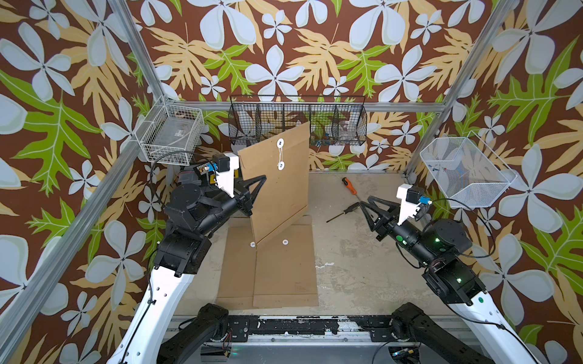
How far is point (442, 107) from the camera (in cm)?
95.0
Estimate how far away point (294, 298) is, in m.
0.818
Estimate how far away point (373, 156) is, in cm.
118.8
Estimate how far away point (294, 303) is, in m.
0.814
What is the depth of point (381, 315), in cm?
79.7
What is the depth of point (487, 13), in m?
0.722
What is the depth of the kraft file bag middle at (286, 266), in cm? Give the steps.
Endpoints: (255, 266), (316, 266)
Real size ≈ 24.8 cm
Apparent size = 316 − 255 = 61 px
Focal length ≈ 220 px
Distance from the camera = focal length × real size ÷ apparent size = 220 × 24.8 ÷ 61 = 89.4 cm
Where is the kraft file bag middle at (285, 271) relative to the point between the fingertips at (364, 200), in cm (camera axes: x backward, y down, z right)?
-29.5, 29.5, -21.7
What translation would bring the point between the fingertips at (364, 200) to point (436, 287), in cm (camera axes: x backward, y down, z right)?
13.3, 17.6, 10.4
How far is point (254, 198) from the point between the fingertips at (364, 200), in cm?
28.9
